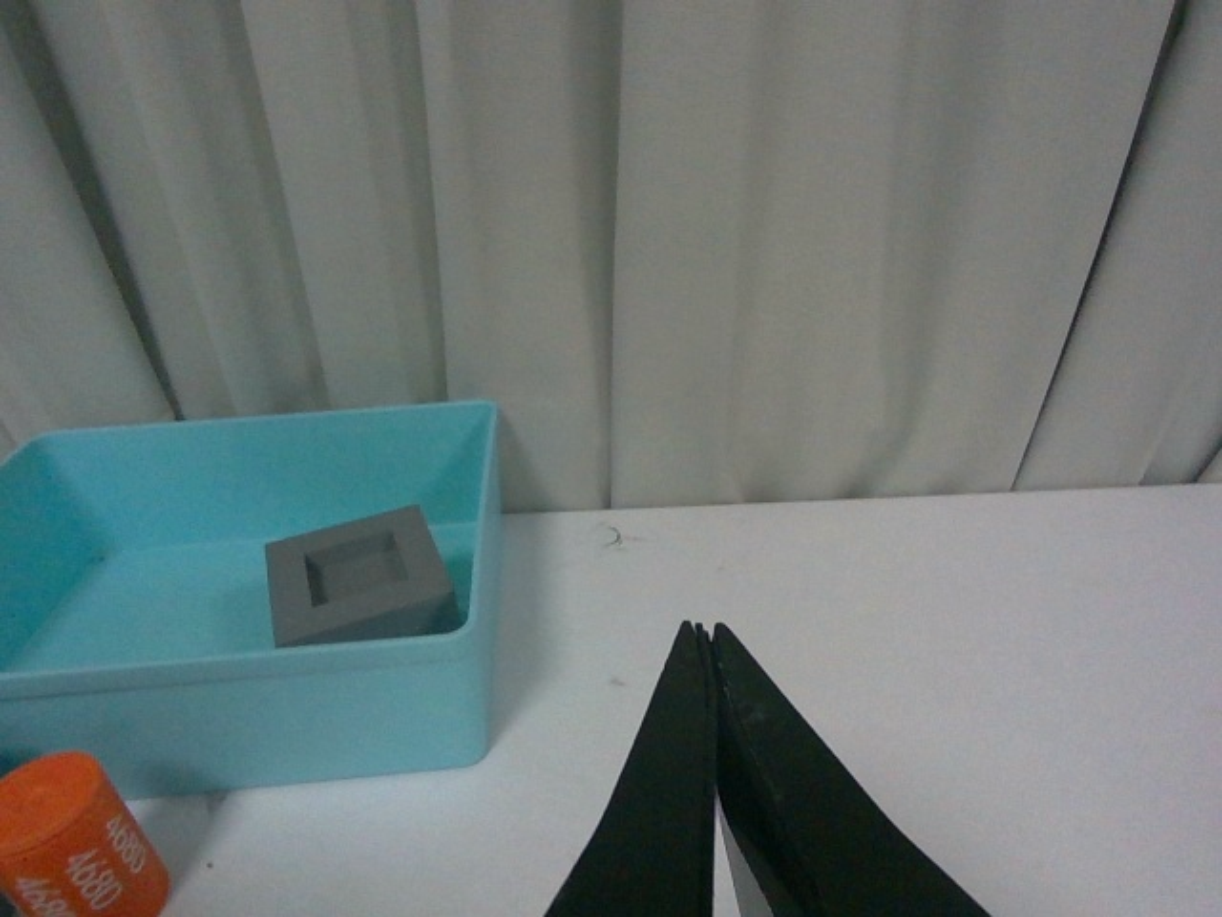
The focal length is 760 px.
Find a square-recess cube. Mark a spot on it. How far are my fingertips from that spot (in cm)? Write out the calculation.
Where the fingertips would meet: at (672, 638), depth ≈ 10.0 cm
Square-recess cube: at (367, 577), depth ≈ 42.2 cm
Ahead = object depth − fingertip depth = 42.2 − 10.0 = 32.2 cm
Right of the fingertips ≈ -14.4 cm
Down from the fingertips ≈ 3.9 cm
Total distance = √(ahead² + right² + down²) = √(32.2² + (-14.4)² + 3.9²) = 35.5 cm
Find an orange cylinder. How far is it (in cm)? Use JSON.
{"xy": [79, 858], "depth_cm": 29.7}
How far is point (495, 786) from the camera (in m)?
0.391
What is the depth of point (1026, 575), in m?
0.521
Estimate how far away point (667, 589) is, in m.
0.515
